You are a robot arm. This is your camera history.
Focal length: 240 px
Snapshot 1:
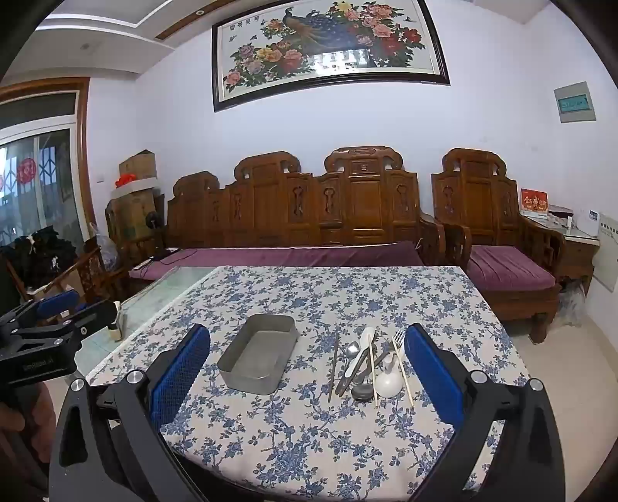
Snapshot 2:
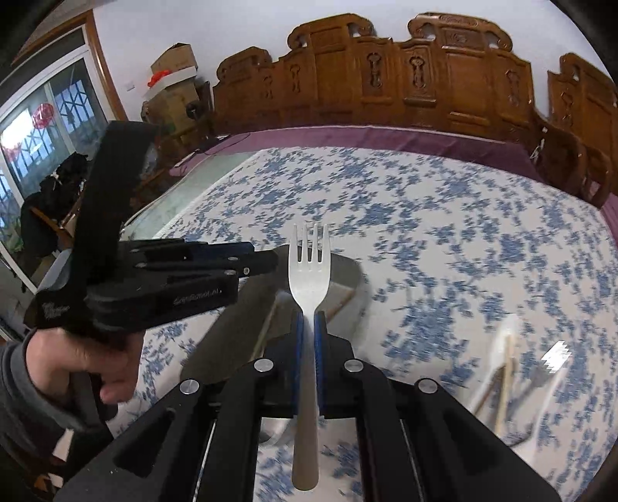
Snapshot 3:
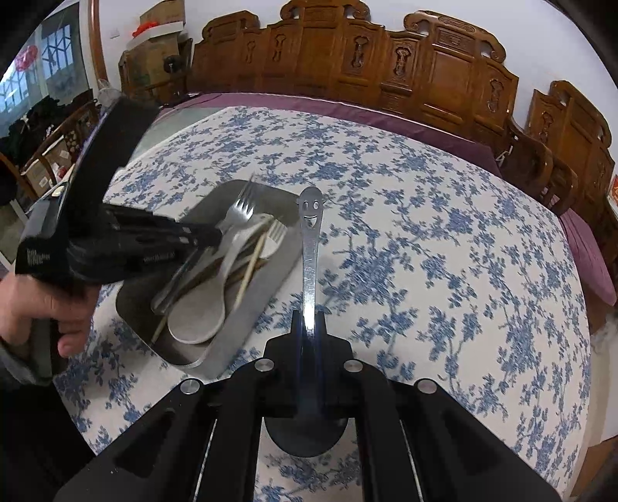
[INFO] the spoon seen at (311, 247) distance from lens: 0.15 m
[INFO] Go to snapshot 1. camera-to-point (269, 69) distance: 1.35 m
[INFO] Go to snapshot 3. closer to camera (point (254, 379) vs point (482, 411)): point (254, 379)
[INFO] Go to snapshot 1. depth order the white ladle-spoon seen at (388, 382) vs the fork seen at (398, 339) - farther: the fork
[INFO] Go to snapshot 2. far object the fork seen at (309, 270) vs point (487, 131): point (487, 131)
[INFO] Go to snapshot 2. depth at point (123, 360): 0.11 m
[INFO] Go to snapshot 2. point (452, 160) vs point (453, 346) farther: point (452, 160)
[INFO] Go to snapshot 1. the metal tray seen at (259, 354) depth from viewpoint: 0.52 m
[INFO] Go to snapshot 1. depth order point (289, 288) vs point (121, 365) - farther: point (289, 288)
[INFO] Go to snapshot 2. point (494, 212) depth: 0.31 m
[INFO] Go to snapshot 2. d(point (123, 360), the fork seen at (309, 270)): 0.14 m
